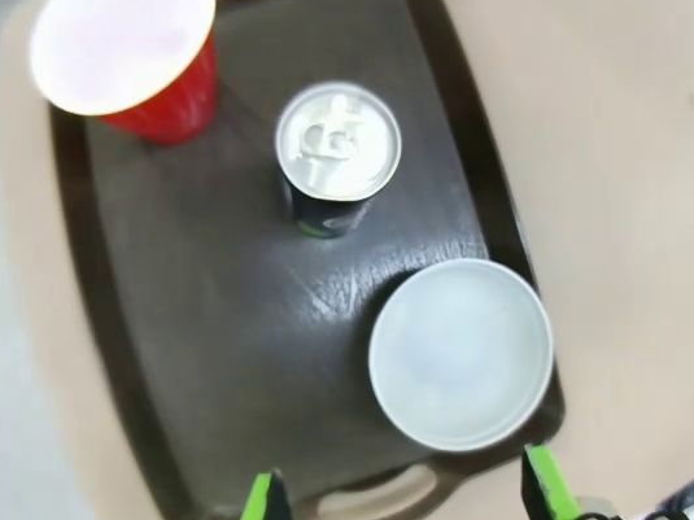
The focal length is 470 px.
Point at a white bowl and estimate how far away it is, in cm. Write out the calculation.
Position in the image: (461, 341)
Edge pixels: (431, 267), (490, 443)
Size in the image = sqrt((490 - 431)^2 + (443 - 267)^2) = 186 px
Actual size ≈ 12.4 cm
Depth = focal length * actual size / size in the image = 470 * 12.4 / 186 = 31.3 cm
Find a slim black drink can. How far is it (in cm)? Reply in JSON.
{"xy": [337, 134], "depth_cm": 17.5}
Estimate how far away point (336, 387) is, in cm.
30.5
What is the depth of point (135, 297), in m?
0.274
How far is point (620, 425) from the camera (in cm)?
34.8
